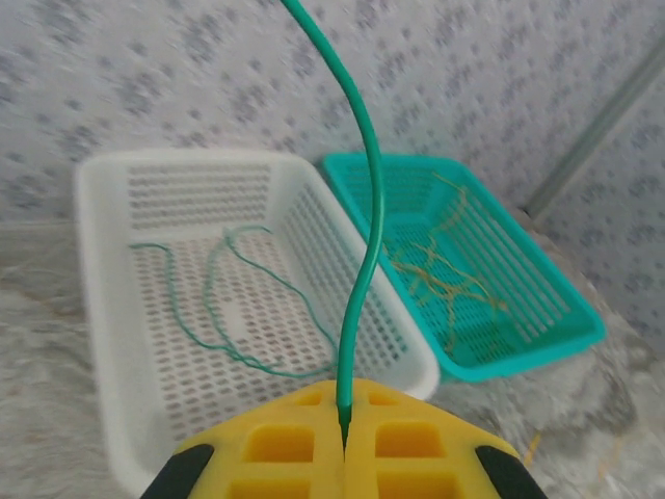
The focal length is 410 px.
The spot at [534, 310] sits 550 mm from the camera.
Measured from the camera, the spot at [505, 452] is 61 mm away.
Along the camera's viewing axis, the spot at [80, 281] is 431 mm out.
